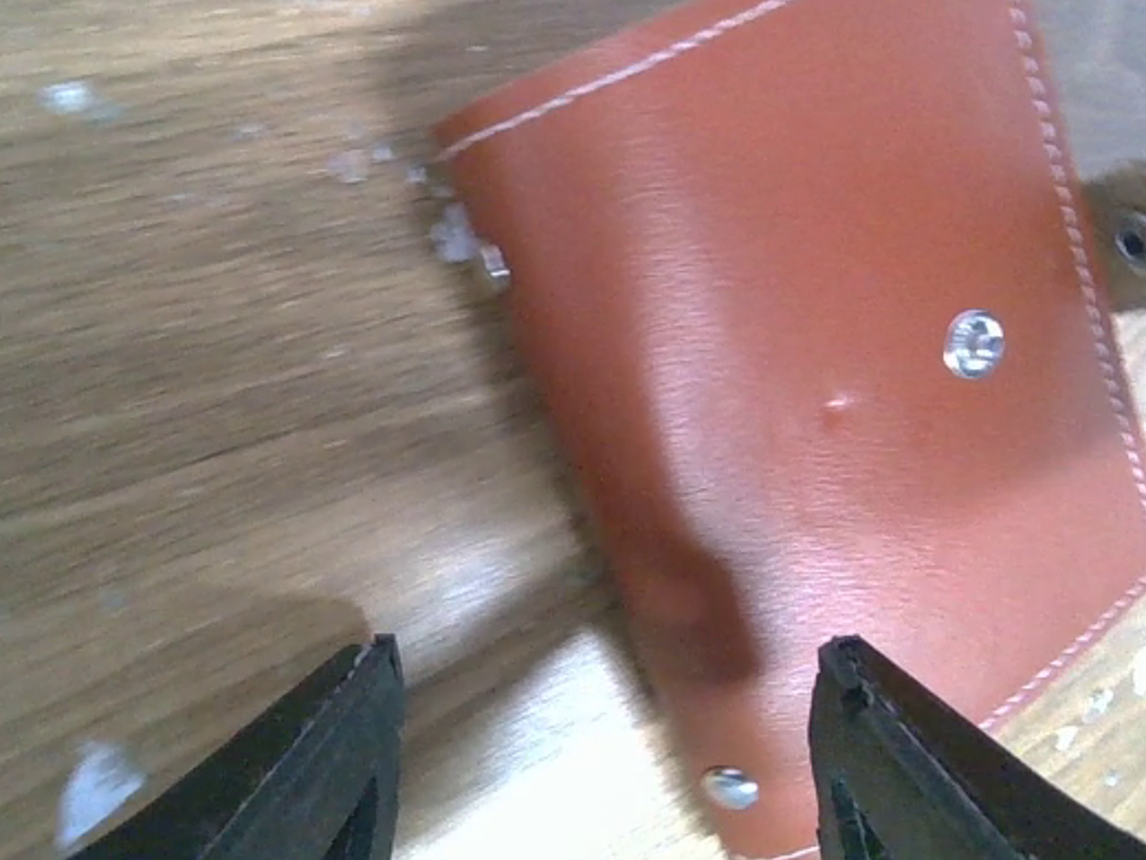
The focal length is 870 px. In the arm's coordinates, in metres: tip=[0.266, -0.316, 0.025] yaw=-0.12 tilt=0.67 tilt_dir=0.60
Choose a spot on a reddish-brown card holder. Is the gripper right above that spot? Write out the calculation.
Reddish-brown card holder: at (784, 214)
Going straight down, the gripper lands at: (542, 658)
Offset right in the picture ≈ 0.020 m
Offset up in the picture ≈ 0.054 m
Picture right, in the arm's axes = (cos(yaw), sin(yaw)) = (cos(-0.12), sin(-0.12)) = (0.993, -0.120)
Picture up, in the arm's axes = (-sin(yaw), cos(yaw)) = (0.120, 0.993)
Move = offset right × picture right + offset up × picture up = 0.020 × (0.993, -0.120) + 0.054 × (0.120, 0.993) = (0.026, 0.051) m
New position = tip + move = (0.266, -0.316) + (0.026, 0.051) = (0.292, -0.265) m
Length of the move = √(0.026² + 0.051²) = 0.057 m
Lined up (within 0.02 m)? 0.057 ≥ 0.02, so no
